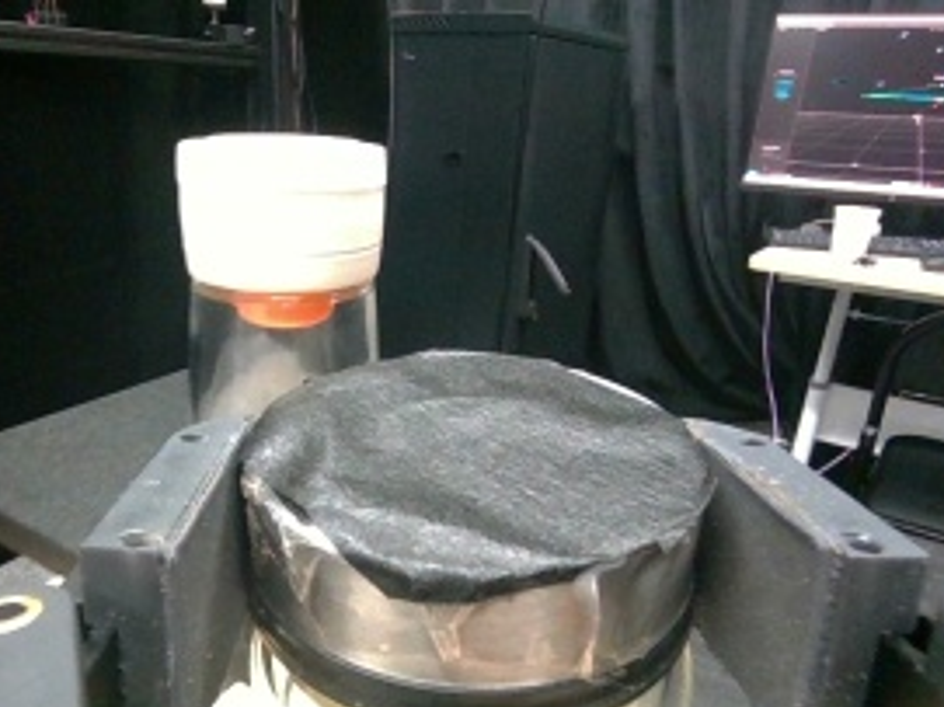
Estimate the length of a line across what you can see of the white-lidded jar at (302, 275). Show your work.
Real span ≈ 5.0 cm
Opposite edges: (189, 275), (374, 275)
Span in the image = 374 − 189 = 185 px
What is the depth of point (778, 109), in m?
1.634
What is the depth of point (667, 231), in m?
2.111
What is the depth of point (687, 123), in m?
2.004
